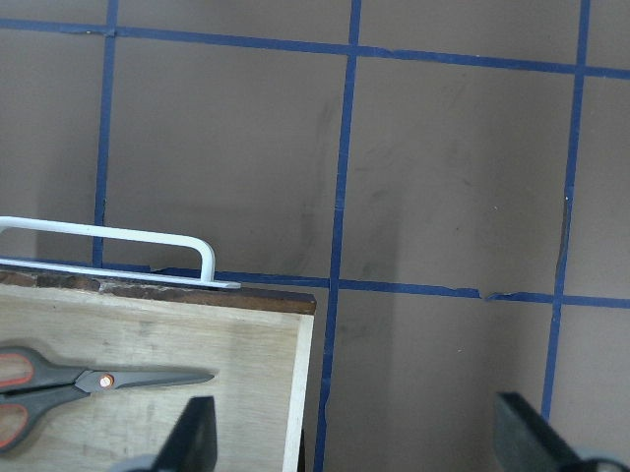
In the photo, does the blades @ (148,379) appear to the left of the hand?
Yes

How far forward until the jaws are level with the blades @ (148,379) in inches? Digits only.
7.4

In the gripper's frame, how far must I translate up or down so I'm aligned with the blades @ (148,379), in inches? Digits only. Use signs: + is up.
-2.8

